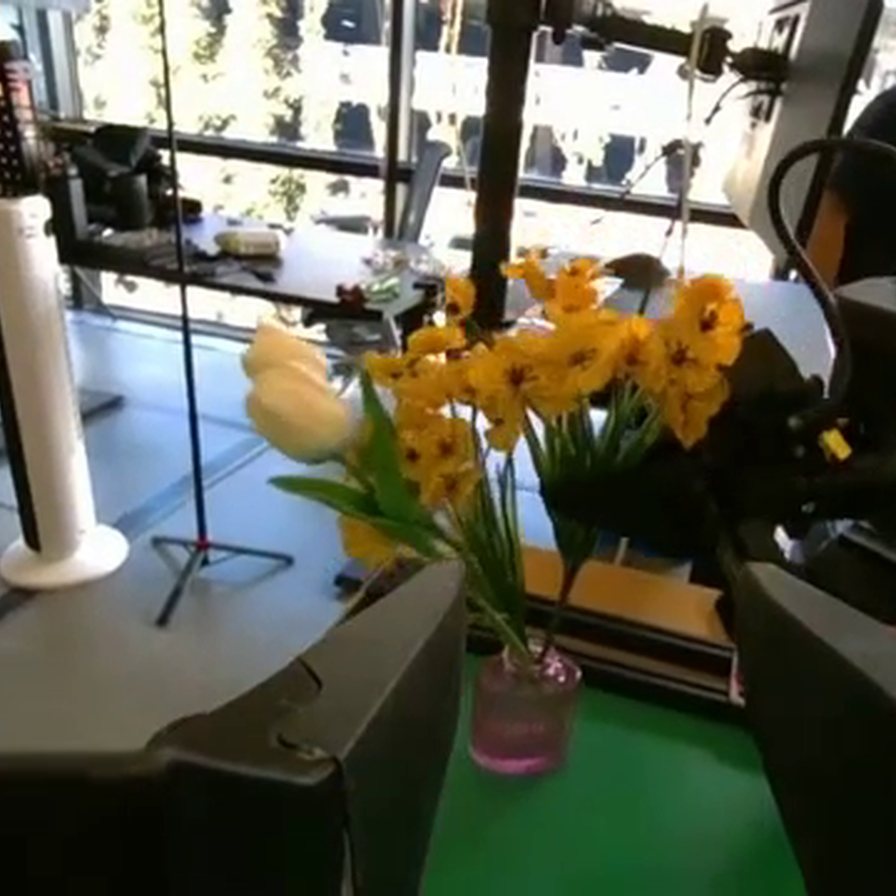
### The small pink vase closer than 0.21 m to the fingertips? Return a boolean.
False

